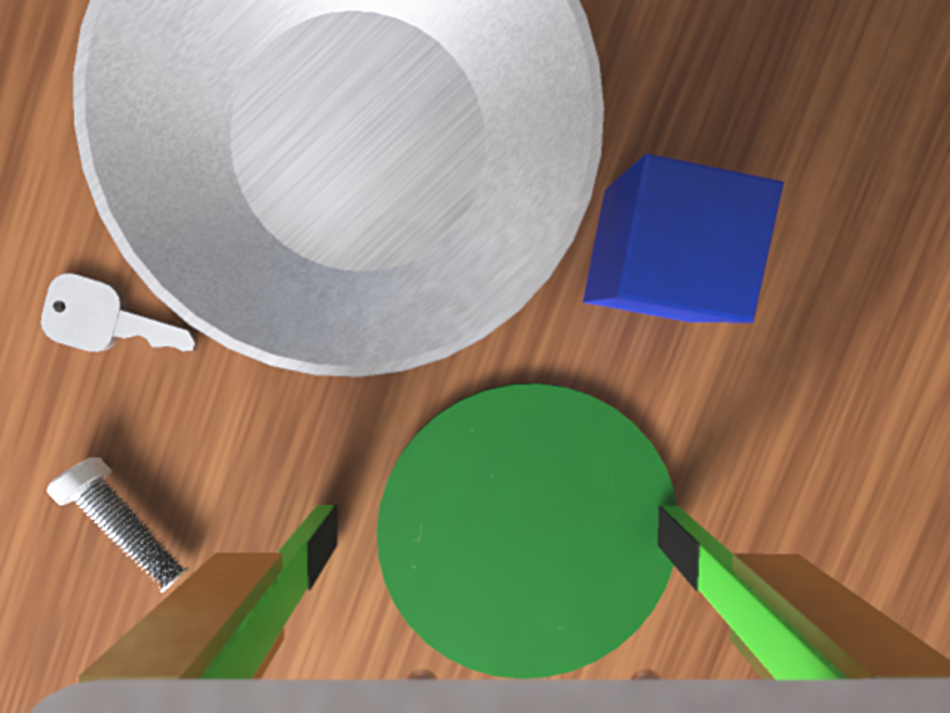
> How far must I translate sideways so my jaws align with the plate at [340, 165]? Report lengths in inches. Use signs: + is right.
-2.0
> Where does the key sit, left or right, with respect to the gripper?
left
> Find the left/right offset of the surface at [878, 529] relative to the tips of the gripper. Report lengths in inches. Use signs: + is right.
5.4
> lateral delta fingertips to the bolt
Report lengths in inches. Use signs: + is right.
-4.8
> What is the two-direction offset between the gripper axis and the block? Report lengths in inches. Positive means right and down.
1.8, -3.6
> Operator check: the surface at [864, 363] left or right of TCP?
right
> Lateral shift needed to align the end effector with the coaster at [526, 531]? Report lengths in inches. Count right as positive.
0.4
